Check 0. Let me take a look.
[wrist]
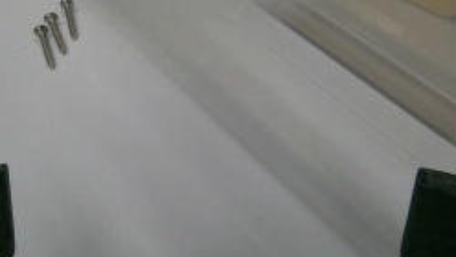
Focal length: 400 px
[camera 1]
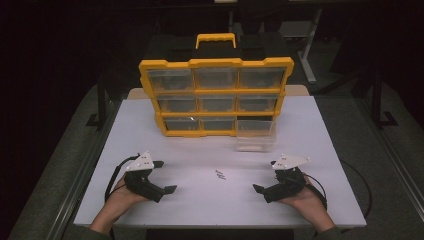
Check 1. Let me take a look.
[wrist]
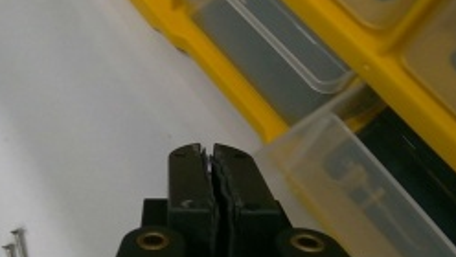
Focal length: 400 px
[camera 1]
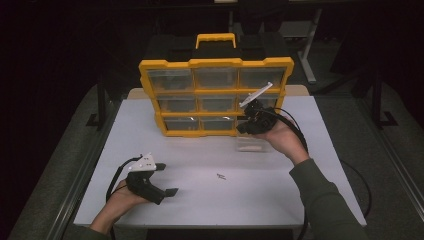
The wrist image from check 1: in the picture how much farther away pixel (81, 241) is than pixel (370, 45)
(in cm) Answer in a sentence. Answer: Depth difference is 7.5 centimeters.
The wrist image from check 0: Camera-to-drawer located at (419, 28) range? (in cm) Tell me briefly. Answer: Approximately 20.8 centimeters.
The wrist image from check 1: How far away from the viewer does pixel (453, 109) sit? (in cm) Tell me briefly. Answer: Approximately 13.8 centimeters.
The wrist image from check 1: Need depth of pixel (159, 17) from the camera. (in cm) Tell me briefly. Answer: Estimated at 25.7 centimeters.
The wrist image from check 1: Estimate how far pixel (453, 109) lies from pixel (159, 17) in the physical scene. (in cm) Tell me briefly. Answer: Around 17.8 centimeters.
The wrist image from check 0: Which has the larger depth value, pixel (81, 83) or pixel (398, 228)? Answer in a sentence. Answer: The more distant is pixel (81, 83).
